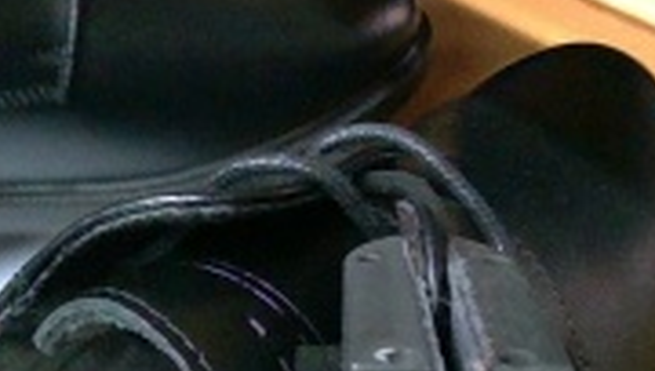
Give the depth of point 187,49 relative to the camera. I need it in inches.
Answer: 9.0 inches, roughly.
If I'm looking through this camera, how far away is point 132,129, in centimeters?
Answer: Estimated at 22.3 centimeters.
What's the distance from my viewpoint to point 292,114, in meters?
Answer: Maybe 0.251 meters.
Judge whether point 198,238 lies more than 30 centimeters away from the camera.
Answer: No
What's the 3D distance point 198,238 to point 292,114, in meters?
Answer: Roughly 0.123 meters in a straight line.
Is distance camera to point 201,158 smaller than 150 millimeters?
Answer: No
